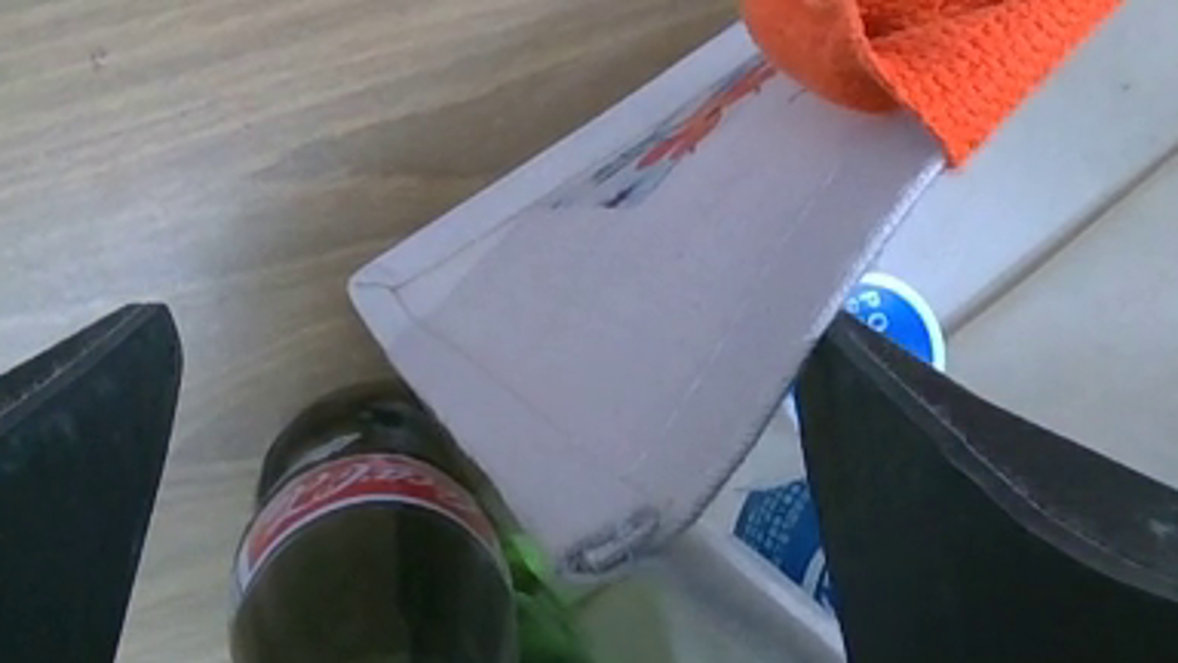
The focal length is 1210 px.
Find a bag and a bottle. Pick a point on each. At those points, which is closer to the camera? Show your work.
Bag: pixel (1154, 90), depth ≈ 42.5 cm
Bottle: pixel (372, 624), depth ≈ 19.7 cm
Comparison: 19.7 < 42.5
Closer to the camera: bottle
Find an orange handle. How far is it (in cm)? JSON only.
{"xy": [949, 44], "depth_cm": 13.9}
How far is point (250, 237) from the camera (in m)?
0.372
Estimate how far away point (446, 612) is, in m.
0.205
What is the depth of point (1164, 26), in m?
0.425
